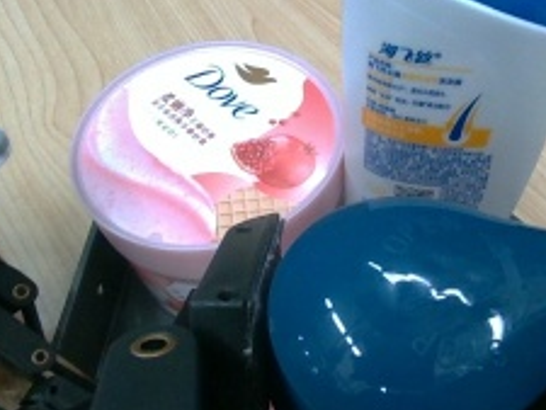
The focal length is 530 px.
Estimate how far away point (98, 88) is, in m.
0.304
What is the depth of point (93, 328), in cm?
20.5
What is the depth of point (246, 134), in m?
0.183
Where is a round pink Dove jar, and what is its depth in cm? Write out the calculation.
Pixel: (209, 146)
Edges: (98, 222), (329, 88)
Span in pixels = sqrt((329 - 98)**2 + (222 - 88)**2) = 267 px
Real span ~ 9.3 cm
Depth = focal length * real span / span in pixels = 530 * 9.3 / 267 = 18.5 cm
